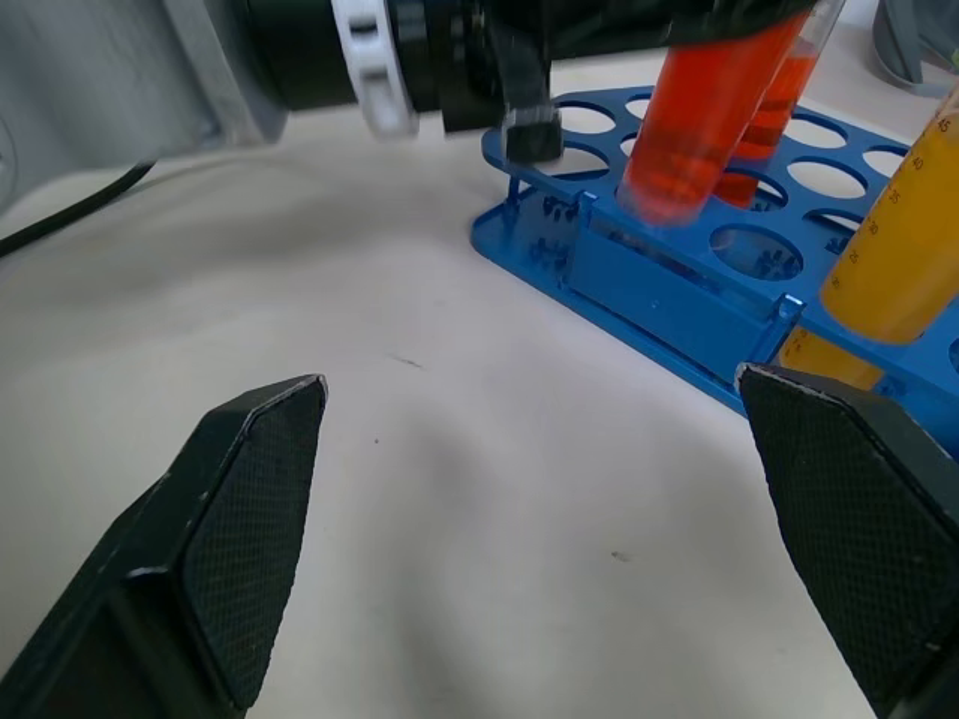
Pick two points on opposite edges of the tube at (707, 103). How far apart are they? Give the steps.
Physical span: about 2.9 cm
Edge pixels: (659, 77), (747, 125)
Apparent span = sqrt((747 - 659)^2 + (125 - 77)^2) = 100 px
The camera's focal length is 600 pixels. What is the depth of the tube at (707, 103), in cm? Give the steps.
Distance from the camera = focal length * physical span / apparent span = 600 * 2.9 / 100 = 17.4 cm
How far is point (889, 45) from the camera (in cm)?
43.5
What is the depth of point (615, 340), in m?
0.210
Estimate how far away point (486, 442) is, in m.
0.172
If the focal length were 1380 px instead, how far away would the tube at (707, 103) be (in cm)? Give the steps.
Distance from the camera = focal length * physical span / apparent span = 1380 * 2.9 / 100 = 40.0 cm
